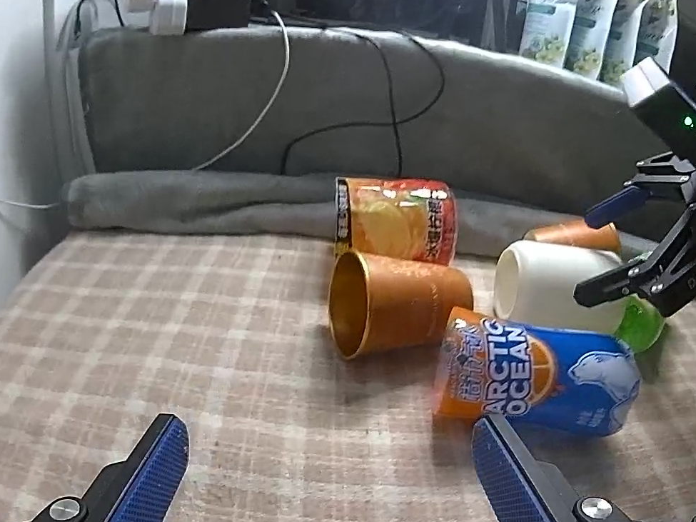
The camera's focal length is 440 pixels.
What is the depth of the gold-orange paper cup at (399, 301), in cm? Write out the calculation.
Physical size ≈ 5.6 cm
Edge pixels: (393, 348), (406, 261)
Apparent size = √((406 − 393)² + (348 − 261)²) = 88 px
Distance = focal length × physical size ÷ apparent size = 440 × 5.6 ÷ 88 = 28.0 cm
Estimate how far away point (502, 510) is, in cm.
9.2
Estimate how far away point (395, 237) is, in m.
0.33
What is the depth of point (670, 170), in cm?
23.5
